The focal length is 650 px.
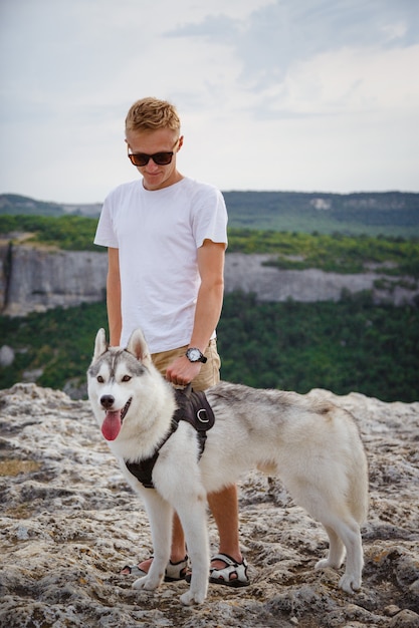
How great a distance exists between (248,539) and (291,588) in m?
0.98

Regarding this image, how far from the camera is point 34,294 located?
184 feet

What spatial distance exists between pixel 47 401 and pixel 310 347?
42.3 metres

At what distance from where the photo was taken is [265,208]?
72.4 meters

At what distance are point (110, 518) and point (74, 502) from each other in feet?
1.75

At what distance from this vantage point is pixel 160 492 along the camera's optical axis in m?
3.57

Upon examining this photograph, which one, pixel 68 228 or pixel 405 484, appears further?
pixel 68 228

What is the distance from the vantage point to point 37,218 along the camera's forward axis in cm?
6756

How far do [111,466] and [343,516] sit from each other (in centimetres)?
328

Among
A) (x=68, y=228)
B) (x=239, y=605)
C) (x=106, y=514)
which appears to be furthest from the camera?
(x=68, y=228)

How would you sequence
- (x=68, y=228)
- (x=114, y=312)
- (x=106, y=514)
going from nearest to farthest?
(x=114, y=312)
(x=106, y=514)
(x=68, y=228)

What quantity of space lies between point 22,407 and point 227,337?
4209 centimetres

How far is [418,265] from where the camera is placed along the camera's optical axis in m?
58.5

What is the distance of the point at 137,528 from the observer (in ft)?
16.0

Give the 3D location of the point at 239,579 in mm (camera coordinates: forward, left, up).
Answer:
(3891, -180, -1587)

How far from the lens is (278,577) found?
3.87m

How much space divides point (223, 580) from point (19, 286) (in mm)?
55610

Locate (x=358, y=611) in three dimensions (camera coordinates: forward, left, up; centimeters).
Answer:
(346, -79, -158)

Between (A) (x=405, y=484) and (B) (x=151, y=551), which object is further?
(A) (x=405, y=484)

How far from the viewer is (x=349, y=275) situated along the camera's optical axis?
176ft

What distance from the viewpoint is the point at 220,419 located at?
369 centimetres

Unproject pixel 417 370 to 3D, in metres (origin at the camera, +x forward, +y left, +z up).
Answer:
(47.56, -15.18, -4.14)

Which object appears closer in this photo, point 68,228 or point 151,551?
point 151,551
